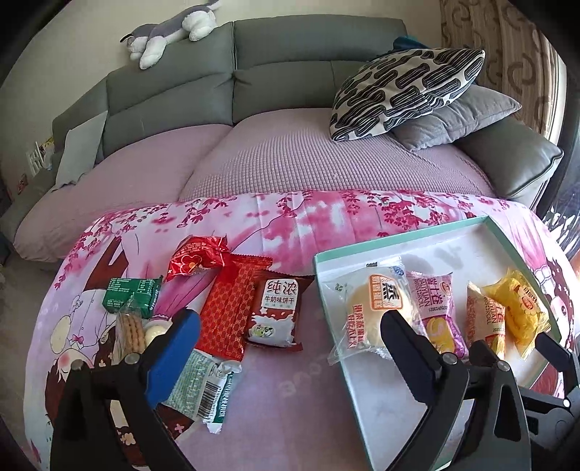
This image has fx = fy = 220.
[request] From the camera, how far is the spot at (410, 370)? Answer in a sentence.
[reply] The spot at (410, 370) sits 7.3 cm from the camera.
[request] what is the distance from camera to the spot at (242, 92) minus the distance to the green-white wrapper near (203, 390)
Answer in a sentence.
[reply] The depth of the spot at (242, 92) minus the depth of the green-white wrapper near (203, 390) comes out to 54.6 cm.
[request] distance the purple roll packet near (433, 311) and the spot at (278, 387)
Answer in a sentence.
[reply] The 3D distance between the purple roll packet near (433, 311) and the spot at (278, 387) comes to 14.3 cm.
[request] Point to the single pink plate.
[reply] There isn't a single pink plate in this view.
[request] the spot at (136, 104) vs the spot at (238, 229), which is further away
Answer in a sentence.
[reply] Of the spot at (136, 104) and the spot at (238, 229), the more remote from the camera is the spot at (136, 104).
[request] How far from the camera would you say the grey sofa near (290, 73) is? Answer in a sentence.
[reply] The range from the camera to the grey sofa near (290, 73) is 63.4 cm.
